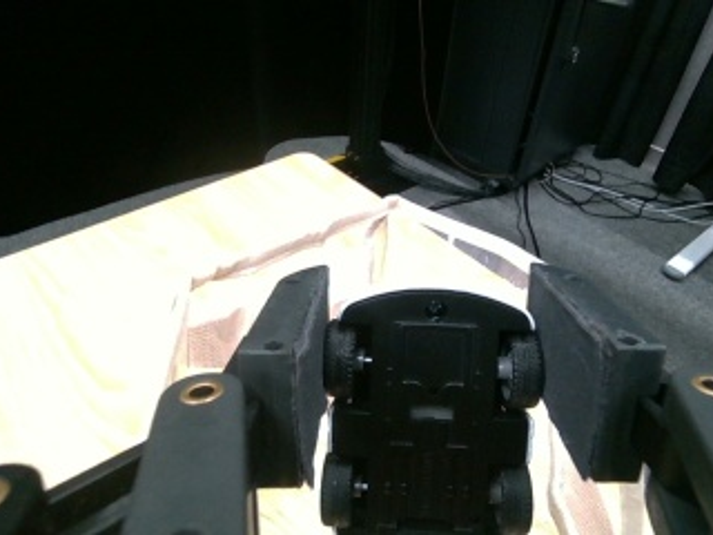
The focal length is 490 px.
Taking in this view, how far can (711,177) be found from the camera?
1.69 m

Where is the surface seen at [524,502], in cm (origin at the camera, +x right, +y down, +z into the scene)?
(3.2, 4.5, 9.0)

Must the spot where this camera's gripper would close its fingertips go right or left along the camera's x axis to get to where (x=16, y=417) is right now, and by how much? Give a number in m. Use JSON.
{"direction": "left", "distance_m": 0.263}

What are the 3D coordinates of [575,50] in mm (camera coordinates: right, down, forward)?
(648, -641, 1380)

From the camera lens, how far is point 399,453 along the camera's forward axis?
9.4 centimetres

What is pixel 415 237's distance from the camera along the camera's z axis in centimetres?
34.5

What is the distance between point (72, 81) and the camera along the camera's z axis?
1108 mm

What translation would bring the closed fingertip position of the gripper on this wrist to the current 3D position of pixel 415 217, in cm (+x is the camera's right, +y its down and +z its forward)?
(2.6, -4.2, 23.0)

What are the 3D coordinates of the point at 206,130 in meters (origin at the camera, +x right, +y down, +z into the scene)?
(-0.408, -0.375, 1.353)

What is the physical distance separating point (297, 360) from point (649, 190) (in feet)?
6.71

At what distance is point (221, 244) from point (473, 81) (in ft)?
3.88

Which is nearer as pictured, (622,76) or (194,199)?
(194,199)

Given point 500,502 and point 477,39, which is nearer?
point 500,502

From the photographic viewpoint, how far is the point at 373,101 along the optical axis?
153.3cm

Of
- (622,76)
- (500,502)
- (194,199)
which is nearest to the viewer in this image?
(500,502)

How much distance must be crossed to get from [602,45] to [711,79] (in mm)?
388

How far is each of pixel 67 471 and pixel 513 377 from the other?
0.35 m

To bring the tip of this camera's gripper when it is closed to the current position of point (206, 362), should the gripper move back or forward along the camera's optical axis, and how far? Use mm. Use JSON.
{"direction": "forward", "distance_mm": 115}

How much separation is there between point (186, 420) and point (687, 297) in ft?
5.33

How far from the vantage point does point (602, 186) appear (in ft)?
5.79

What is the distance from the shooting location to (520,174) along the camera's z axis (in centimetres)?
160.9

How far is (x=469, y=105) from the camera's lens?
4.918 ft

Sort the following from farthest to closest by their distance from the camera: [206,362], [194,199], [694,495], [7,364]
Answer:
[194,199]
[7,364]
[206,362]
[694,495]

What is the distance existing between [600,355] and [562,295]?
0.055ft

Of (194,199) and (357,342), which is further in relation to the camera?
(194,199)

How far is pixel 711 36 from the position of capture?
5.108ft

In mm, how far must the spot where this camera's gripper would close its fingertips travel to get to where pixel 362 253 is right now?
223
